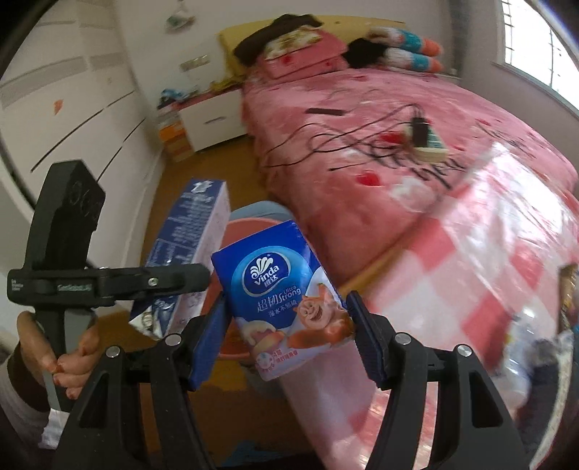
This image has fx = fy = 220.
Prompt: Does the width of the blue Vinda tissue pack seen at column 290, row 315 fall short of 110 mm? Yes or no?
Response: Yes.

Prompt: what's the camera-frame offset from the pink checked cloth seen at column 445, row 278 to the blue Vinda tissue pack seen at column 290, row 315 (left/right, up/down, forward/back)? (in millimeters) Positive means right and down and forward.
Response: (-133, 1, -61)

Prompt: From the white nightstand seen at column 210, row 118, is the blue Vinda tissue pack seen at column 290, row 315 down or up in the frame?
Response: down

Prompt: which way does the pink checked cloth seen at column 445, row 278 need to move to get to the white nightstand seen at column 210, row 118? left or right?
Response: left

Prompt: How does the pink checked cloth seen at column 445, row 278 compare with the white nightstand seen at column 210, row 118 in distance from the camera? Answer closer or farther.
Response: closer

